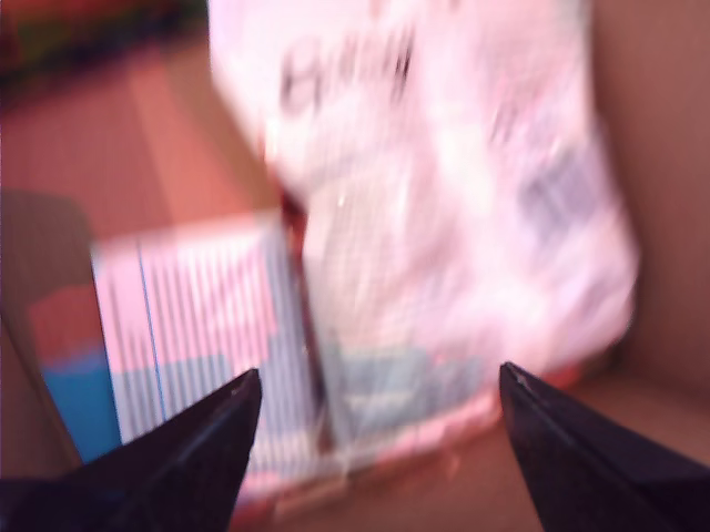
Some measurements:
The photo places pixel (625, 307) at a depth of 18 cm.
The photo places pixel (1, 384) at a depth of 13 cm.
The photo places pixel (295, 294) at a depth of 16 cm.
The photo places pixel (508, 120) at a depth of 16 cm.
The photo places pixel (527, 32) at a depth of 16 cm.
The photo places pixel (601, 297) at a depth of 18 cm.
